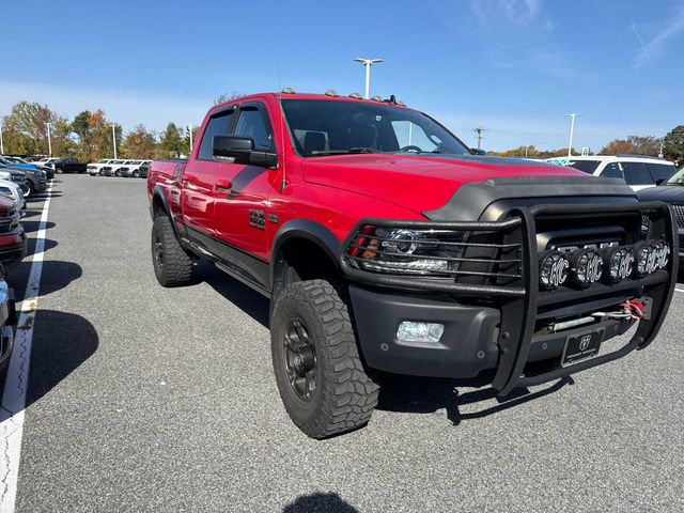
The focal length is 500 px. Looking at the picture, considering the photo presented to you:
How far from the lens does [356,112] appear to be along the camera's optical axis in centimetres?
394

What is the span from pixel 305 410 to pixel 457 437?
0.89 metres

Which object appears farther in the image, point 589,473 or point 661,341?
point 661,341

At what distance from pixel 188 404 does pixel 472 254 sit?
204cm

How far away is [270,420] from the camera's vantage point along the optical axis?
299 cm

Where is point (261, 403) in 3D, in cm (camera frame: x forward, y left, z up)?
(320, 51, -94)

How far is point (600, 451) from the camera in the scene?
9.07 feet

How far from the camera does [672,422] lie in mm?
3090

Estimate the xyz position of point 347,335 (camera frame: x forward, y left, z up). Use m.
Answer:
(2.58, -0.03, -0.40)

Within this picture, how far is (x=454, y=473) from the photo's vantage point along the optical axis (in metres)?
2.53

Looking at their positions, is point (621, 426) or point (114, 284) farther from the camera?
point (114, 284)

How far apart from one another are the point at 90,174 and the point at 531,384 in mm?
55429

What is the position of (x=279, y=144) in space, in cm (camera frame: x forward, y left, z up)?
(340, 42, 76)

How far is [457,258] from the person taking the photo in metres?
2.19

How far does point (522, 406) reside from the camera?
3.24 m

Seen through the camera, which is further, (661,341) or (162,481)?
(661,341)

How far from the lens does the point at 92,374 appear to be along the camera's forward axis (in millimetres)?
3547

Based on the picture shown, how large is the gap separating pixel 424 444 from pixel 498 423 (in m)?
0.54

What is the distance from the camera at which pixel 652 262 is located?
2646mm

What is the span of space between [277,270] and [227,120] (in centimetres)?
206

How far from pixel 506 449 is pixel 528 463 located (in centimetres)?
15

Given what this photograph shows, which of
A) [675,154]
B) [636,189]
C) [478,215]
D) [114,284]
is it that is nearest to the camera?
[478,215]

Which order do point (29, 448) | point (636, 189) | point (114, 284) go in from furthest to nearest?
point (636, 189) → point (114, 284) → point (29, 448)
